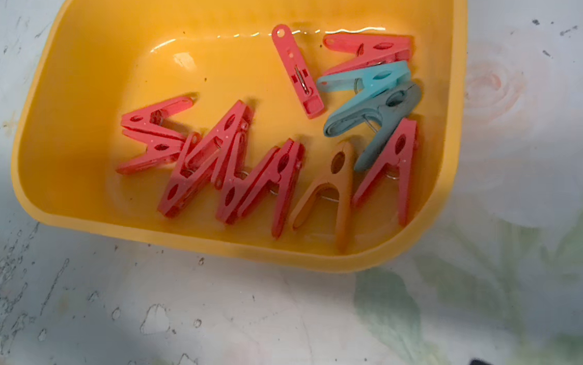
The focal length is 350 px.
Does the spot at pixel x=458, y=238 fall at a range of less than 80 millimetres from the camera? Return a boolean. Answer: False
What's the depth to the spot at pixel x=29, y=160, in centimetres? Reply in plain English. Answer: The range from the camera to the spot at pixel x=29, y=160 is 21.2 centimetres.
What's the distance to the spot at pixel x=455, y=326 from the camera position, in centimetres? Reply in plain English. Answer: The spot at pixel x=455, y=326 lies at roughly 18.1 centimetres from the camera.
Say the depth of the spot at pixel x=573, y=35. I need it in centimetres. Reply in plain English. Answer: The camera is separated from the spot at pixel x=573, y=35 by 20.0 centimetres.
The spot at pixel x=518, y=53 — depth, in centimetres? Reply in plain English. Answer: The depth of the spot at pixel x=518, y=53 is 20.6 centimetres.
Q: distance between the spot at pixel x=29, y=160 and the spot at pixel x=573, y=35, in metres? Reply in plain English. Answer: Taking depth into account, the spot at pixel x=29, y=160 and the spot at pixel x=573, y=35 are 0.327 metres apart.
